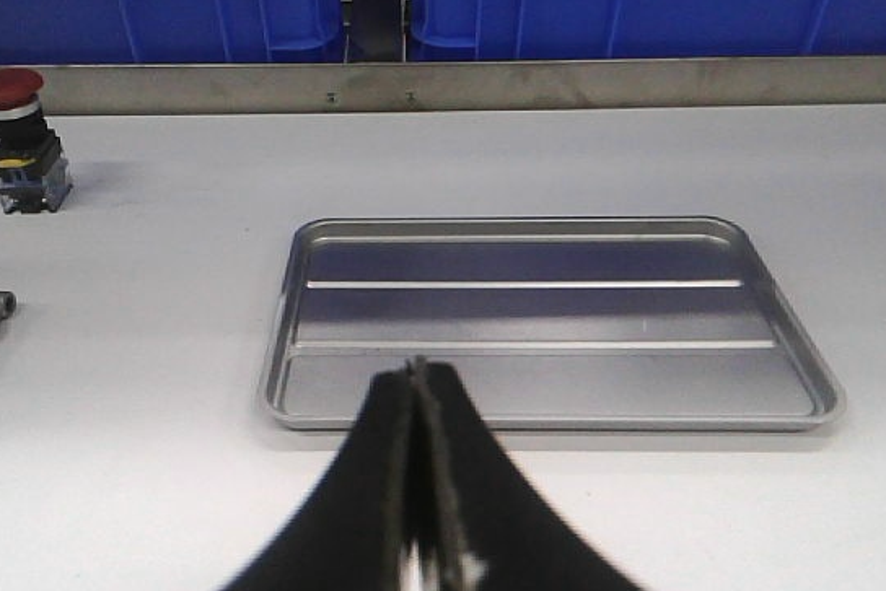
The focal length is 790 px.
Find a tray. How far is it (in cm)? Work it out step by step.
Location: (657, 324)
Opposite edges: (277, 323), (798, 323)
Apparent size = 798 - 277 = 521 px
Actual size: about 23.2 cm
Distance = focal length * actual size / apparent size = 790 * 23.2 / 521 = 35.2 cm
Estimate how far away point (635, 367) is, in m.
0.340
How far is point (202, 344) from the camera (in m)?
0.363
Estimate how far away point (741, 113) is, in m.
0.534
